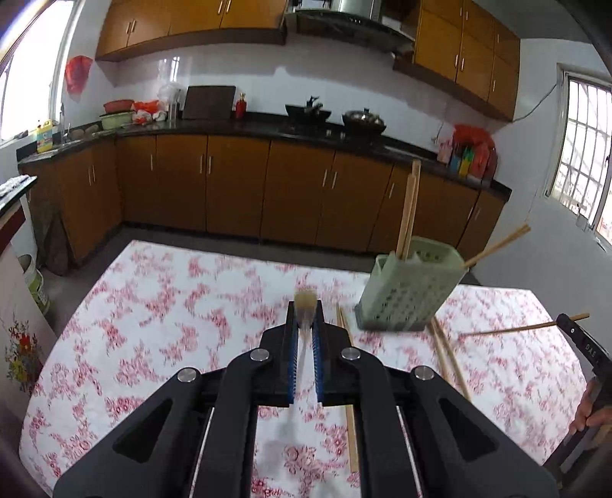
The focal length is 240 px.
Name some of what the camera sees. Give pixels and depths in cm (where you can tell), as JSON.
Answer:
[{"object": "black counter", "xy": [268, 126]}, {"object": "pale green perforated utensil holder", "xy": [409, 291], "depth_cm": 30.2}, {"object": "chopstick seen end-on", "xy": [305, 301]}]

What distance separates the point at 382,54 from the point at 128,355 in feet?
7.271

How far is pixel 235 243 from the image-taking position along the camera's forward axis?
5.191 ft

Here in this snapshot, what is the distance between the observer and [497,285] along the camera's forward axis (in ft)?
4.893

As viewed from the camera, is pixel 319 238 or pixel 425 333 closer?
pixel 425 333

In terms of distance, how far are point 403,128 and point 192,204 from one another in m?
1.756

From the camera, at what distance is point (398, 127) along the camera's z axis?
5.536ft

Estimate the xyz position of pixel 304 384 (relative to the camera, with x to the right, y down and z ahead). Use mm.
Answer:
(-1, 165, 256)

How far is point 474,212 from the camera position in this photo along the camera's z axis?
1488 mm

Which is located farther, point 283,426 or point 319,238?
point 319,238

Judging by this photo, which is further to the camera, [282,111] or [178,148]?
[282,111]

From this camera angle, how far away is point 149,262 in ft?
1.218

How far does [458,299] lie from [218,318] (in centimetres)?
49.8

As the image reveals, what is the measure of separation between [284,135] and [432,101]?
1423 millimetres

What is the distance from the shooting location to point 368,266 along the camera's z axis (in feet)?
5.379

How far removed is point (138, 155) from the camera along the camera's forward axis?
1.190 metres

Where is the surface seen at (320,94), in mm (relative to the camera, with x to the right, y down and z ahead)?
(116, -1195, 1552)

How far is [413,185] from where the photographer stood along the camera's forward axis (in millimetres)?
188
